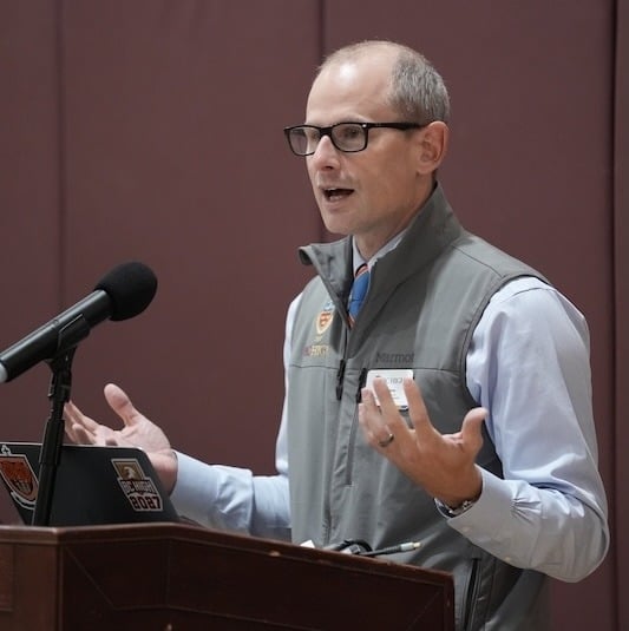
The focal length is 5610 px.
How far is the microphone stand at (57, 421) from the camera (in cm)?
640.7
